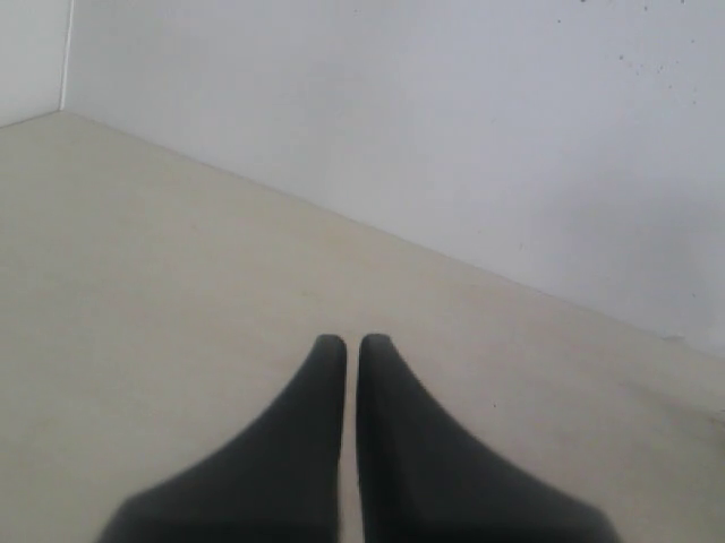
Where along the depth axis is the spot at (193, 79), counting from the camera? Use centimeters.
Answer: The depth of the spot at (193, 79) is 68.3 centimeters.
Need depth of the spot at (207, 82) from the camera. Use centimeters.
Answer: The spot at (207, 82) lies at roughly 68.0 centimeters from the camera.
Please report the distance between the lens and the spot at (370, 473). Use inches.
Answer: The spot at (370, 473) has a depth from the camera of 3.0 inches.
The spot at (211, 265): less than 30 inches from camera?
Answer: yes
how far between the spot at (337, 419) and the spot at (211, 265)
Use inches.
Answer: The spot at (337, 419) and the spot at (211, 265) are 18.3 inches apart.
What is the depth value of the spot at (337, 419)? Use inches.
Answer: The spot at (337, 419) is at a depth of 3.2 inches.
